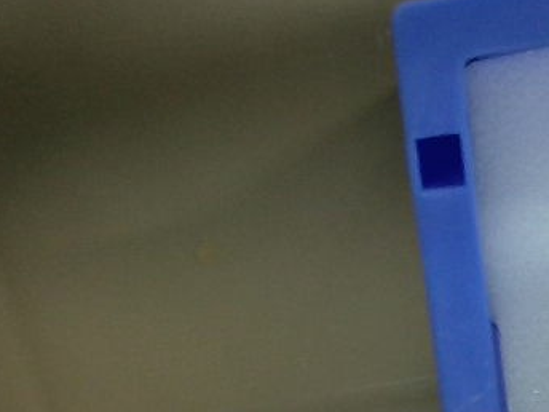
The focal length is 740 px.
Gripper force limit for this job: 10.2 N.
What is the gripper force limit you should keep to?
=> The gripper force limit is 10.2 N.
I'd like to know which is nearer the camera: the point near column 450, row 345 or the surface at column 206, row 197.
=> point near column 450, row 345
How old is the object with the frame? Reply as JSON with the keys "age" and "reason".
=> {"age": null, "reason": "can't tell its age from the photo"}
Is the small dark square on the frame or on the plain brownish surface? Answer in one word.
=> Frame
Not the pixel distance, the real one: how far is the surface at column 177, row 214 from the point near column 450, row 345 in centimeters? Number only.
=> 17.6
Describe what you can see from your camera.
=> Most of the view is a plain, dim, brownish-grey surface with soft shadows. On the right is part of a blue frame with a dark blue square on it, bordering a pale, whitish area. The picture is somewhat blurry and grainy.
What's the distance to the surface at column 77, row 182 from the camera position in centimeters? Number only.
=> 30.8
